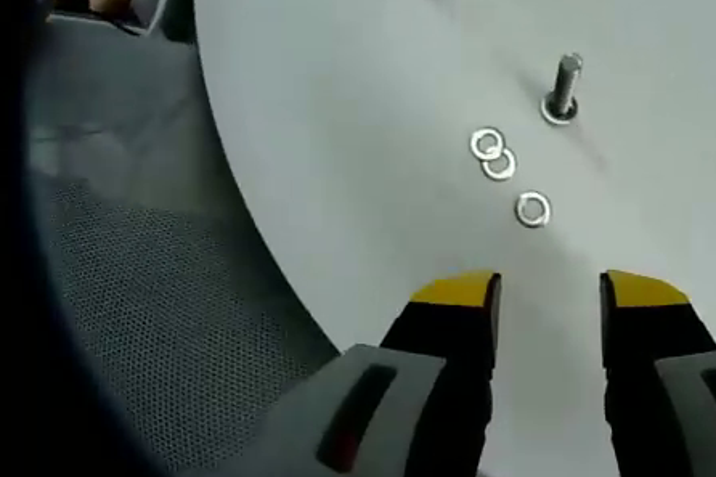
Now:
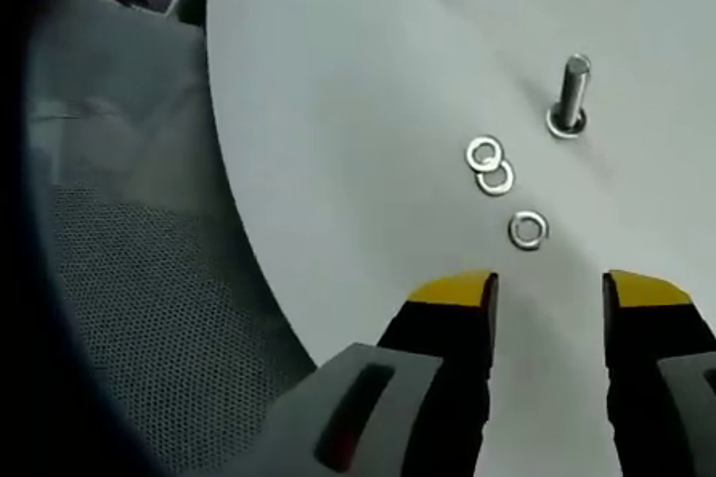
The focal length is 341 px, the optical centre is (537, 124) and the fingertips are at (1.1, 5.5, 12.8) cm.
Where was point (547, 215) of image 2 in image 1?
[549, 196]
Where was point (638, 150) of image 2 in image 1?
[626, 132]
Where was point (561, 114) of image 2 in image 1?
[554, 103]
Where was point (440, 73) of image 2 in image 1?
[438, 72]
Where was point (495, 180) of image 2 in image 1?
[498, 167]
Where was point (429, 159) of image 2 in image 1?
[434, 152]
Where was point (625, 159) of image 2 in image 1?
[615, 142]
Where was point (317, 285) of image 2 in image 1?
[330, 274]
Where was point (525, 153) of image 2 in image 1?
[524, 140]
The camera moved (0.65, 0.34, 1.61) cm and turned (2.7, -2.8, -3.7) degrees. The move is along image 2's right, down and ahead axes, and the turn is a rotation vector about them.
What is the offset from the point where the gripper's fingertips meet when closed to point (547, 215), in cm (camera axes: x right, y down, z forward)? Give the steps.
In image 1: (549, 196)
Lens distortion: too large to triangulate
Estimated depth ≈ 15.8 cm
Right of the camera = (x − centre x) × depth / focal length = (547 − 537) × 15.8 / 341 = 0.5 cm
Down from the camera = (y − centre y) × depth / focal length = (215 − 124) × 15.8 / 341 = 4.2 cm
Offset = (right, down, depth) − fingertips = (0.5, 4.2, 15.8) − (1.1, 5.5, 12.8) = (-0.6, -1.3, 3.0) cm
Would the fingertips close on that exact spot? no
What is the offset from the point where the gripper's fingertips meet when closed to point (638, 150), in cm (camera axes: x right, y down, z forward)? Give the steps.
In image 1: (626, 132)
Lens distortion: small
With the camera's turn undone = (626, 132) rotated by (-2.7, 2.8, 3.7) degrees = (643, 155)
Parallax in x = 643 − 638 = 5 px, too small to triangulate
Estimated depth ≈ 16.8 cm
Right of the camera = (x − centre x) × depth / focal length = (638 − 537) × 16.8 / 341 = 5.0 cm
Down from the camera = (y − centre y) × depth / focal length = (150 − 124) × 16.8 / 341 = 1.3 cm
Offset = (right, down, depth) − fingertips = (5.0, 1.3, 16.8) − (1.1, 5.5, 12.8) = (3.9, -4.2, 4.0) cm
Would the fingertips close on that exact spot? no
